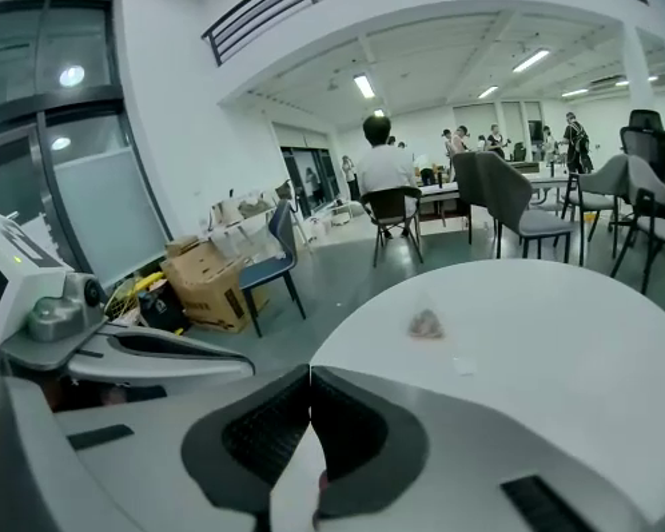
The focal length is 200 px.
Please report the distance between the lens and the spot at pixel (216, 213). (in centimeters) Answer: It's about 169.9 centimeters away.
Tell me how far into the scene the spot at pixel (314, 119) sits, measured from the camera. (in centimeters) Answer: Somewhere near 472.6 centimeters.
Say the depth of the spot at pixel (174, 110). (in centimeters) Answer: That's 152.5 centimeters.
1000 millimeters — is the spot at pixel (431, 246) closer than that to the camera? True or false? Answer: false
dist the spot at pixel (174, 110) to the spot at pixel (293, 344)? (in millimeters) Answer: Best guess: 2742 millimeters.
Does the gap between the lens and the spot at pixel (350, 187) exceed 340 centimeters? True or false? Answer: true
